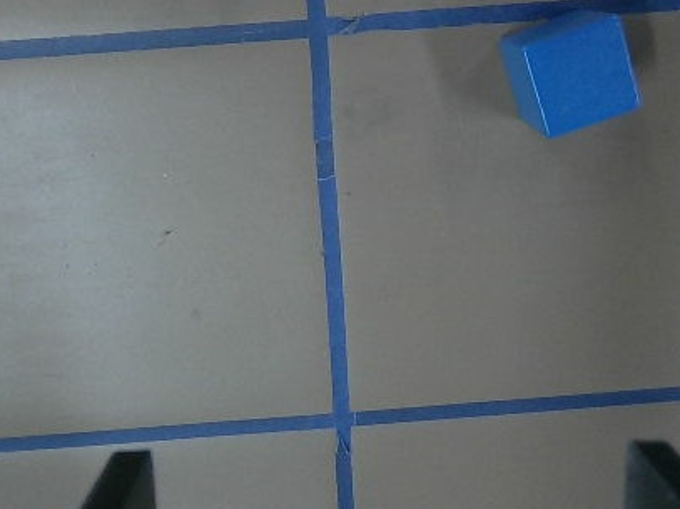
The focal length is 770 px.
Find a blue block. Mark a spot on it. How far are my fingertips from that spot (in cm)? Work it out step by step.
Where the fingertips would meet: at (386, 468), depth ≈ 16.0 cm
Blue block: at (567, 65), depth ≈ 37.7 cm
Forward = object depth - fingertip depth = 37.7 - 16.0 = 21.7 cm
Right of the fingertips ≈ 10.3 cm
Down from the fingertips ≈ -11.5 cm
Straight-line distance = √(forward² + right² + down²) = √(21.7² + 10.3² + (-11.5)²) = 26.6 cm
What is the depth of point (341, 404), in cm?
47.5
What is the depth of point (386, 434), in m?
0.48
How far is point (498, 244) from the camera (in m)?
0.45
